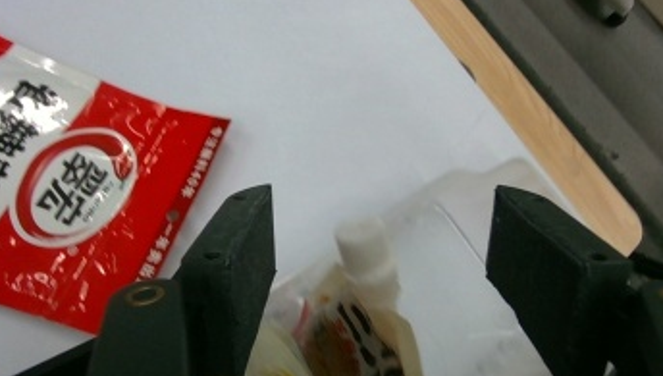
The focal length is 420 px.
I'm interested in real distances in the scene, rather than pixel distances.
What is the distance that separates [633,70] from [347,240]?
1840 mm

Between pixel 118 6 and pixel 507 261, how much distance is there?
0.36 metres

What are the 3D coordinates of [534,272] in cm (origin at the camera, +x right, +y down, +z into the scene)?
(4.0, 1.7, 8.1)

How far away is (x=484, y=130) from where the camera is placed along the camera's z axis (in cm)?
38.8

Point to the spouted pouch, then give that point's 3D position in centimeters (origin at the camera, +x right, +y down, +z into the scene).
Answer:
[367, 263], at (1.2, 2.4, 13.5)

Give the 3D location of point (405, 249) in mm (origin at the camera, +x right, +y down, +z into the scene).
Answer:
(58, 48, 322)

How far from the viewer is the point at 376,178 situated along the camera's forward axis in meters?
0.34

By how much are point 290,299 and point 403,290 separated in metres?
0.09

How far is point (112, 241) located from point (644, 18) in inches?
84.03

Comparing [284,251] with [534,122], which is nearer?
[284,251]

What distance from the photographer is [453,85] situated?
399 millimetres

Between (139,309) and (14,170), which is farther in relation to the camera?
(14,170)

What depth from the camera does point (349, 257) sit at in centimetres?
13.6

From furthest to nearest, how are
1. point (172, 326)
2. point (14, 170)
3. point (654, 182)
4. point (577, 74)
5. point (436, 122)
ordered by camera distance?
1. point (577, 74)
2. point (654, 182)
3. point (436, 122)
4. point (14, 170)
5. point (172, 326)

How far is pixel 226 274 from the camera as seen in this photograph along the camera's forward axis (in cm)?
6.9

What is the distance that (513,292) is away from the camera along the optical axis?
90mm

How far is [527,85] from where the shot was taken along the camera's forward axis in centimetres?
45.7

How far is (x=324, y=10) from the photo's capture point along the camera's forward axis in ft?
1.28
